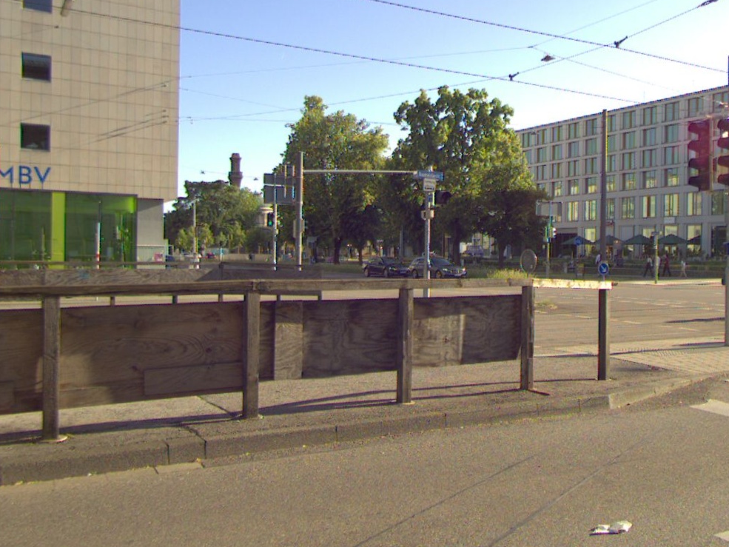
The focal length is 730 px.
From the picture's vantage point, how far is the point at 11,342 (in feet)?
16.7

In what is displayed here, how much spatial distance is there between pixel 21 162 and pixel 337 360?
30.6 m

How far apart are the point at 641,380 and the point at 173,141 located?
116ft

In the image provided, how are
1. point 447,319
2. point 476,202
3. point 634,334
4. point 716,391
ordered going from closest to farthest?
point 447,319 → point 716,391 → point 634,334 → point 476,202

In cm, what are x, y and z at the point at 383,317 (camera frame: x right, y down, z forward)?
(17, 38, 646)

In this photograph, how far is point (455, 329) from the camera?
6863 mm

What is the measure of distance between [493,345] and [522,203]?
5153 centimetres

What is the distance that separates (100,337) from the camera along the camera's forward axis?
5.36 meters

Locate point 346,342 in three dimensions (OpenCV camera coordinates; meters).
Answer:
(-0.15, 0.57, 6.31)

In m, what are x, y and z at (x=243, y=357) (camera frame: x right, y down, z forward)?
(-0.94, 0.63, 5.78)

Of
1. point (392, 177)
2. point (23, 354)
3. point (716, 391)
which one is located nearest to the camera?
point (23, 354)

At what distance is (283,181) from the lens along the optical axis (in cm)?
3521

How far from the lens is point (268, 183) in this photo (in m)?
34.9

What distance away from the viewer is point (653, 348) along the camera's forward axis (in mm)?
10190

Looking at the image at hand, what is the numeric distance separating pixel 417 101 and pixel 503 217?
13.3m

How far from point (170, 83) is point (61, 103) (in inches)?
219

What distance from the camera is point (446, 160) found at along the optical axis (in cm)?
6524

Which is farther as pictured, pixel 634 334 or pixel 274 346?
pixel 634 334

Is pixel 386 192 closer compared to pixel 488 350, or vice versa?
pixel 488 350

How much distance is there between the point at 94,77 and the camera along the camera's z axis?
3758cm

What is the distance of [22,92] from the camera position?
36051 mm

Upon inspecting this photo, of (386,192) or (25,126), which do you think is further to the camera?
(386,192)

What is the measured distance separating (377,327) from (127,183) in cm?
3468
